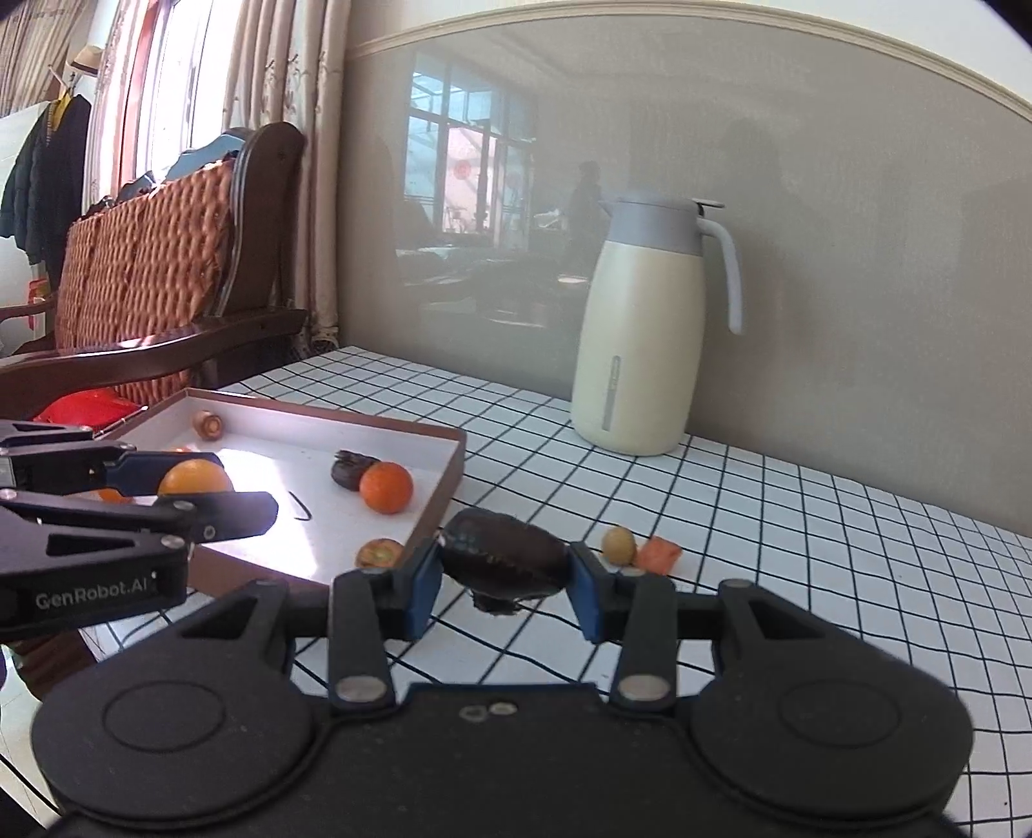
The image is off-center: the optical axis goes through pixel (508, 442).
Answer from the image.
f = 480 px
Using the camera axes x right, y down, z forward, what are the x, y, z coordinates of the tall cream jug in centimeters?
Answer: (13.1, -8.2, 45.0)
